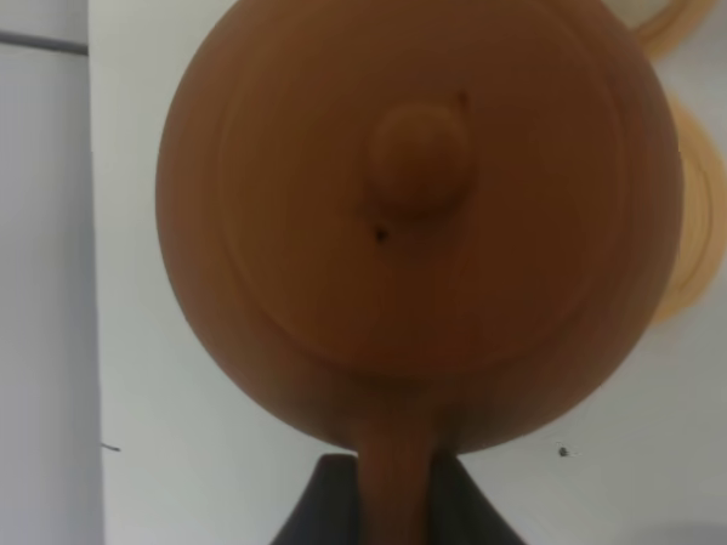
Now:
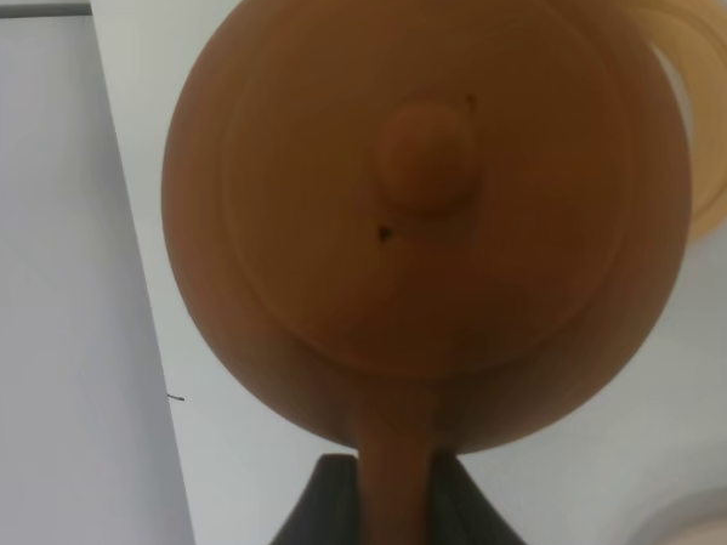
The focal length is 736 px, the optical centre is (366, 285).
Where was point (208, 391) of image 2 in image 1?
[148, 443]
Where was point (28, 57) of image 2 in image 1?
[14, 85]
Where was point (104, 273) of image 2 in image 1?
[55, 310]
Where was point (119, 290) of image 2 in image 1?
[67, 329]
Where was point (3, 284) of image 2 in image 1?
out of view
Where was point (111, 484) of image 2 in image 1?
[22, 538]
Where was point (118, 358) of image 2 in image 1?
[53, 401]
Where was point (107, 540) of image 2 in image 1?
out of view
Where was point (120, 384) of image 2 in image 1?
[51, 429]
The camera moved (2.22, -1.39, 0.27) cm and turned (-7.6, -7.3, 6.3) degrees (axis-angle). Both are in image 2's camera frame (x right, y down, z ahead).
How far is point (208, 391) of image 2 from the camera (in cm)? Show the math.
Match in image 1: (148, 443)
Lens distortion: small
Corrected for the turn = (148, 443) rotated by (7.6, 7.3, -6.3) degrees = (262, 357)
Parallax in x = 262 - 208 = 54 px
Pixels from centre = 262 - 366 = -104 px
Depth = (focal length × move right - pixels from centre × move ahead) / parallax = (736 × 2.22 - (-104) × 0.27) / 54 = (1633.92 - (-28.08)) / 54 = 1662 / 54 = 30.8 cm
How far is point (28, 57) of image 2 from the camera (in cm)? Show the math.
Match in image 1: (14, 85)
Lens distortion: small
Corrected for the turn = (14, 85) rotated by (7.6, 7.3, -6.3) degrees = (87, 25)
Parallax in x = 87 - 28 = 59 px
Pixels from centre = 87 - 366 = -279 px
Depth = (focal length × move right - pixels from centre × move ahead) / parallax = (736 × 2.22 - (-279) × 0.27) / 59 = (1633.92 - (-75.33)) / 59 = 1709.25 / 59 = 29.0 cm
